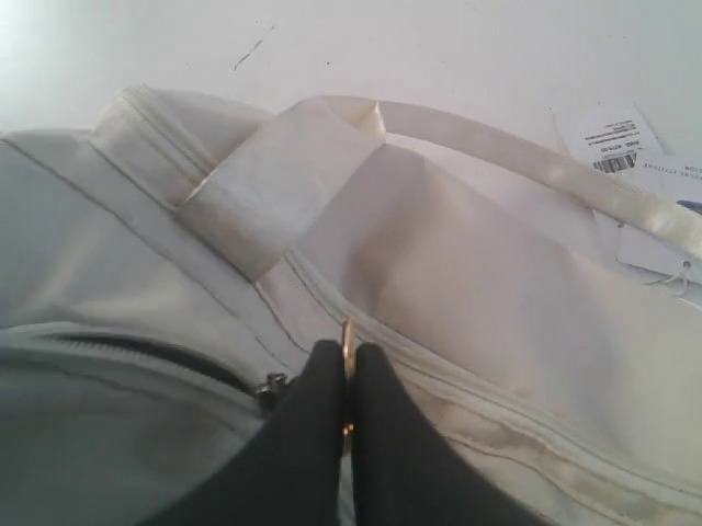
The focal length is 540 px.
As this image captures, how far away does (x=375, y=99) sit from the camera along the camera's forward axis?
353mm

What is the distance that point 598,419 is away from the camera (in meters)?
0.271

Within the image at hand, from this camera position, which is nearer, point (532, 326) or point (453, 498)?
point (453, 498)

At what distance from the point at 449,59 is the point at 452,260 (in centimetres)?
13.8

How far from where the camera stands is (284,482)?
67 mm

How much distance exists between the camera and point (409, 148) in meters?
0.340

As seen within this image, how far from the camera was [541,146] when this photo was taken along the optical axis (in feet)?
1.067

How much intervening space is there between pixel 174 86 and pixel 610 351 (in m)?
0.320

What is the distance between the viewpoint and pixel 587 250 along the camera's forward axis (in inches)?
12.14

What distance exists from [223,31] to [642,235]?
30.4 centimetres

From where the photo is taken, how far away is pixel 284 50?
14.78 inches

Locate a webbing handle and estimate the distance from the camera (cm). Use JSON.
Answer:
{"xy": [528, 164], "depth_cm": 32.5}

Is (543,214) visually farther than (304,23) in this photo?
No

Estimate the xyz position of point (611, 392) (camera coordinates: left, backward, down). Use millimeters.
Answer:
(-133, -278, 78)

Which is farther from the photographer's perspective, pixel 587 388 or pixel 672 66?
pixel 672 66

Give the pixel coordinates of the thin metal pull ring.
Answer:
(348,334)

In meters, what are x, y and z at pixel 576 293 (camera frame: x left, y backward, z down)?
(-0.124, -0.299, 0.029)

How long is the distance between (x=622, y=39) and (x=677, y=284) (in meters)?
0.156

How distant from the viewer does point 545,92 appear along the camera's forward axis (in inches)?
13.29
